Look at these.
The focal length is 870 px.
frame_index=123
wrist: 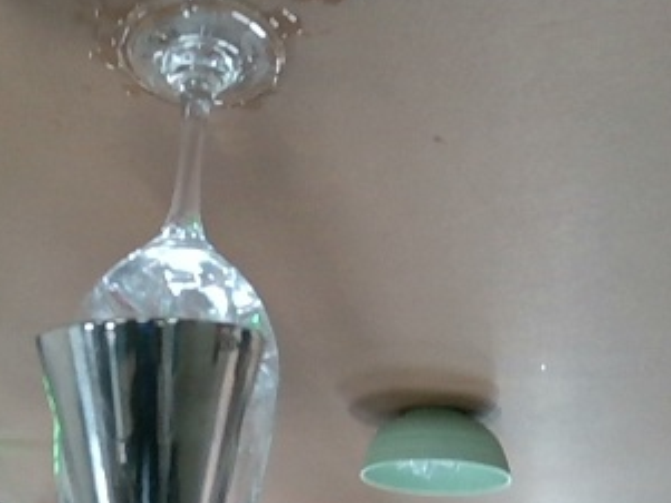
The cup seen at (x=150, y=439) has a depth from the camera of fourteen centimetres.
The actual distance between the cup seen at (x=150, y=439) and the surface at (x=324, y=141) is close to twenty-nine centimetres.
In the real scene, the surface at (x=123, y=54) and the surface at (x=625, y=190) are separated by twenty-five centimetres, point to point.
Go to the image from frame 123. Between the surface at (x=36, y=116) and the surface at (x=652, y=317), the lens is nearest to the surface at (x=36, y=116).
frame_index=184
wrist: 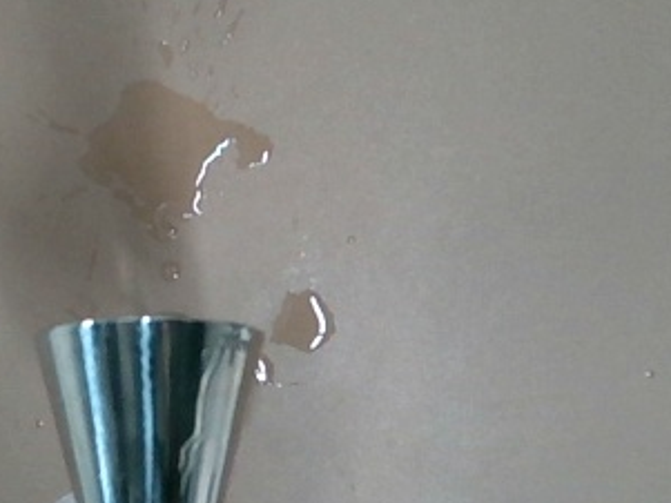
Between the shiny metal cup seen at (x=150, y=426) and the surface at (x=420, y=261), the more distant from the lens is the surface at (x=420, y=261).
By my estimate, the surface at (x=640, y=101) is thirty-three centimetres from the camera.
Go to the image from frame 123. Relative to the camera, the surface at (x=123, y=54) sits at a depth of thirty-six centimetres.
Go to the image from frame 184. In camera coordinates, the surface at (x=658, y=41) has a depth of thirty-two centimetres.
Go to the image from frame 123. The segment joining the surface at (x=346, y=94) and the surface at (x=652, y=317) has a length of thirty-one centimetres.
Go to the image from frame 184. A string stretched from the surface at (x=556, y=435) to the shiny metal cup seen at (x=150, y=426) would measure twenty-seven centimetres.
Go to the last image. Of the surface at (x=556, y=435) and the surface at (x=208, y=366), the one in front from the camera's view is the surface at (x=208, y=366).
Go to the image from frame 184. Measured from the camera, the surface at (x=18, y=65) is thirty-one centimetres away.
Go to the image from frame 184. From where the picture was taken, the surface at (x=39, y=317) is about thirty-four centimetres away.
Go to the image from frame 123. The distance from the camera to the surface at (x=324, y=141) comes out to forty-two centimetres.
